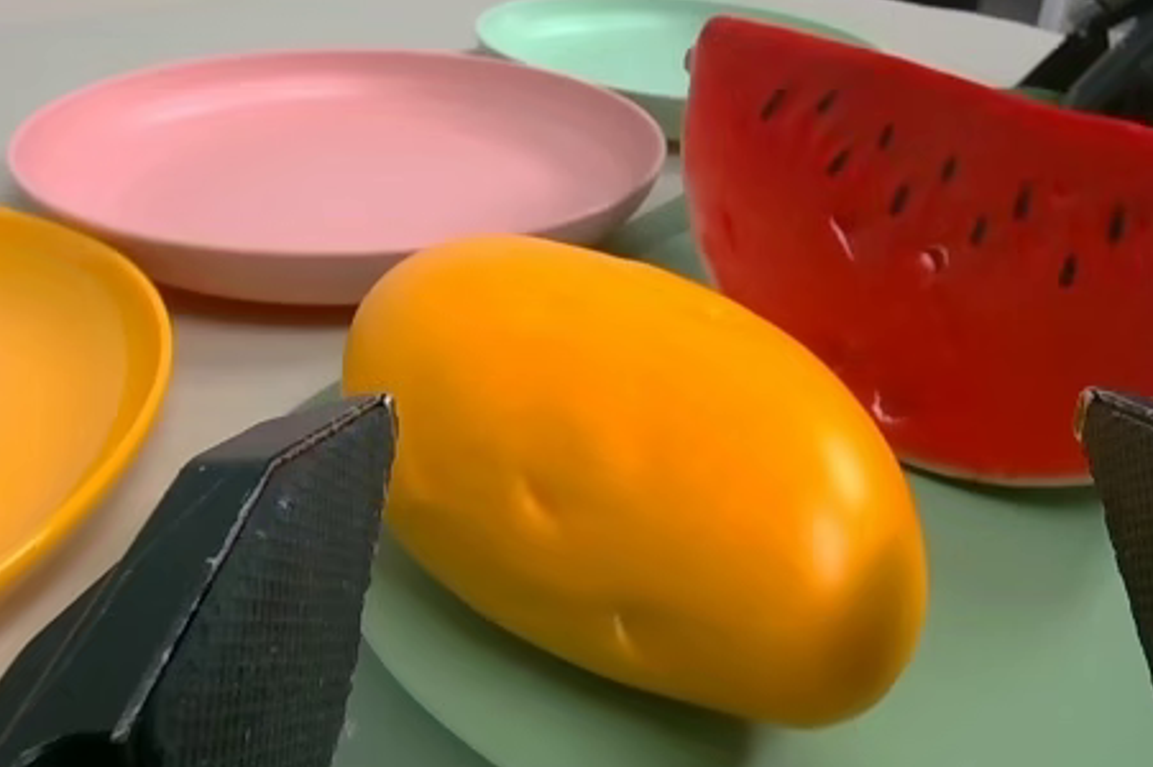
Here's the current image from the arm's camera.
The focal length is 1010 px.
From the image, the width of the mango is estimated at 5.8 cm.
Measured end to end, the mango is approximately 9.4 cm.
The mango sits 12.5 cm from the camera.
